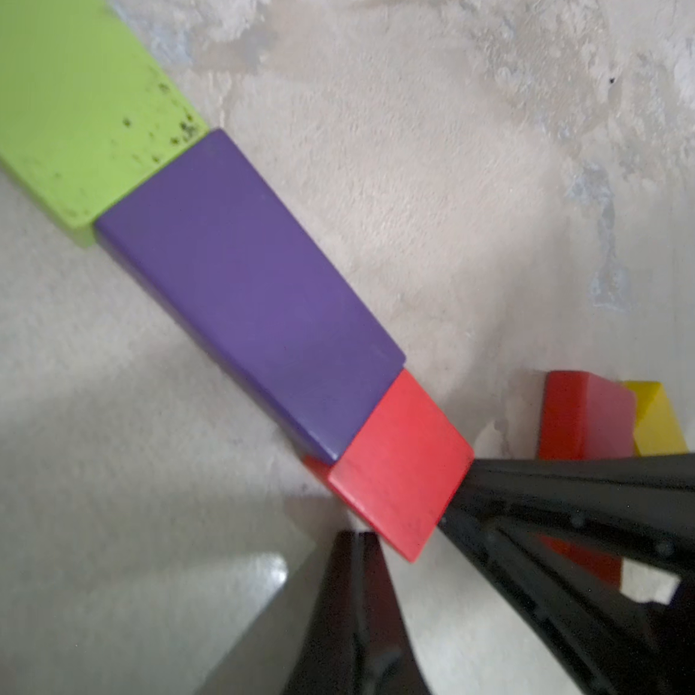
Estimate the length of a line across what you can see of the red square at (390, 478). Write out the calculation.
Physical size ≈ 2.9 cm
Edge pixels: (356, 513), (448, 421)
Apparent size = √((448 − 356)² + (513 − 421)²) = 130 px
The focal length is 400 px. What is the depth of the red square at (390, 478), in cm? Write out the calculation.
Depth = focal length × physical size ÷ apparent size = 400 × 2.9 ÷ 130 = 8.9 cm
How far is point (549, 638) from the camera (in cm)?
10.3
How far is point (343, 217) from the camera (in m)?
0.11
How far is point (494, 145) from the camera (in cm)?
13.9
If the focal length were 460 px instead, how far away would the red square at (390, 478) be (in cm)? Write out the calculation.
Depth = focal length × physical size ÷ apparent size = 460 × 2.9 ÷ 130 = 10.3 cm
